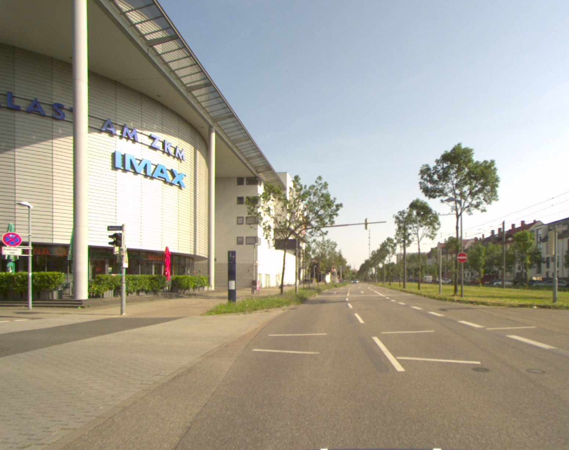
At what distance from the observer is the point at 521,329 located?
10742 mm

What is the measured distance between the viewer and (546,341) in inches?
336

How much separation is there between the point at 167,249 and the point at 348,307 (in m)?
15.6

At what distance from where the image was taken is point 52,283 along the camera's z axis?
1753 cm

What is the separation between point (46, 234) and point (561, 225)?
75.6m

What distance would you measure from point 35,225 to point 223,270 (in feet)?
89.0

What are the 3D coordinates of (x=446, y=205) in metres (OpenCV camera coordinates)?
(11.38, -1.35, 22.57)

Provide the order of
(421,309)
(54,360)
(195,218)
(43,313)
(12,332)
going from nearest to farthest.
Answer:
(54,360), (12,332), (43,313), (421,309), (195,218)

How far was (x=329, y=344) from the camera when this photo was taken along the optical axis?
378 inches

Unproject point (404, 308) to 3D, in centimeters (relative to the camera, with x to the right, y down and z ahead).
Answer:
(821, 560, 2131)

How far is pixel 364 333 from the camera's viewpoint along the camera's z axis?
11.4 metres

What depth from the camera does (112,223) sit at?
2726 centimetres

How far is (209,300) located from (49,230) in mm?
11709

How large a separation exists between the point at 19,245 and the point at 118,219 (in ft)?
40.3

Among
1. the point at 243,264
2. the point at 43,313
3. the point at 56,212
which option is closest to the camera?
the point at 43,313

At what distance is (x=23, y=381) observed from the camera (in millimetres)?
5604

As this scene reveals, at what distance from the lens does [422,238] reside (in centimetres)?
3431

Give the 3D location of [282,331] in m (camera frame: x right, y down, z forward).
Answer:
(-0.04, 3.40, 10.44)

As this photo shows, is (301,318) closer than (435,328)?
No

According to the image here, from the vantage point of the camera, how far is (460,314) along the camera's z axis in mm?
16131

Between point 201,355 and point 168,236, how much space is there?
24.8 metres

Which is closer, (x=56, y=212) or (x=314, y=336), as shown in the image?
(x=314, y=336)

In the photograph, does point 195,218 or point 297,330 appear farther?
point 195,218
